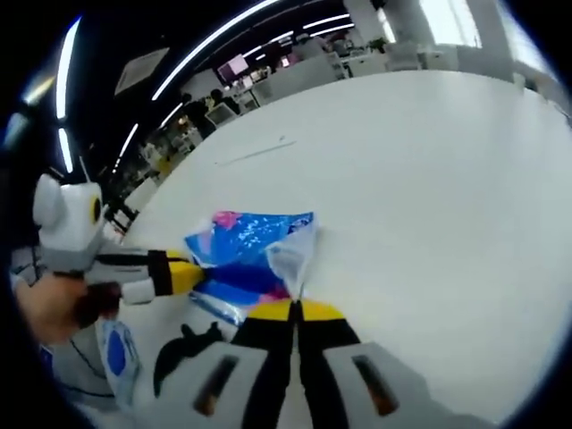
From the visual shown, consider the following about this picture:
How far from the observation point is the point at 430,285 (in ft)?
0.30

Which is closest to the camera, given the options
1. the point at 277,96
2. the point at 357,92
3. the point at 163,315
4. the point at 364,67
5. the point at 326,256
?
the point at 326,256

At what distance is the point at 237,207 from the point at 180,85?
585.4cm

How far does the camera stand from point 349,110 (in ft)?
1.09

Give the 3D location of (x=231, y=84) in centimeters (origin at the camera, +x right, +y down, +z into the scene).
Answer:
(-117.8, -251.9, 275.2)

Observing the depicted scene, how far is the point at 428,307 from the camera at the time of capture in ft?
0.27

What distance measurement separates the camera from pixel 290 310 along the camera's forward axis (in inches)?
3.72

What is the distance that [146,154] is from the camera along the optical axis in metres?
3.95

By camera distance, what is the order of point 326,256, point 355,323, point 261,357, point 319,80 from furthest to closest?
point 319,80 > point 326,256 > point 355,323 > point 261,357

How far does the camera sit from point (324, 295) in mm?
120

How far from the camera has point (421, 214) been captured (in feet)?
0.41

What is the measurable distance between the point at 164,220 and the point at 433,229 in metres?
0.49

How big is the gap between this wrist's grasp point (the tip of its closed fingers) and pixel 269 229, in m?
0.07

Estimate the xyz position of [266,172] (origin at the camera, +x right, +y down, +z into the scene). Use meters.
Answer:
(-0.042, -0.069, 0.279)

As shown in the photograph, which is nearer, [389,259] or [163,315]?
[389,259]

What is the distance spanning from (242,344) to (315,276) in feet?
0.26

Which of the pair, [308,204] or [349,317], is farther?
[308,204]

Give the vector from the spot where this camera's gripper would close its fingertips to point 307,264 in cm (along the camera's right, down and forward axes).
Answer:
(-0.2, -2.1, 0.6)

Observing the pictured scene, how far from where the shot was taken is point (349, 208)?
0.534 ft

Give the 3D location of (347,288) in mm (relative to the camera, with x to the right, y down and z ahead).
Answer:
(36, 48, 117)

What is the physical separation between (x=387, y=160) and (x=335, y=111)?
0.24 m

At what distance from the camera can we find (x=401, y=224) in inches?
5.07

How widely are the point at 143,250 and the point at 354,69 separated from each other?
2.94m

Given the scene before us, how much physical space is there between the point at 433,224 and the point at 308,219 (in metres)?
0.10

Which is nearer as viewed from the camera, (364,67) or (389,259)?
(389,259)

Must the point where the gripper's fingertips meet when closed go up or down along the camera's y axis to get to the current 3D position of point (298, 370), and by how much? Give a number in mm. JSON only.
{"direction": "down", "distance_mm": 40}

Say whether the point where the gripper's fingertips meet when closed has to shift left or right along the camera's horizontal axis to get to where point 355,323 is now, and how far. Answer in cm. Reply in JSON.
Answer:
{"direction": "right", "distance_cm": 2.7}
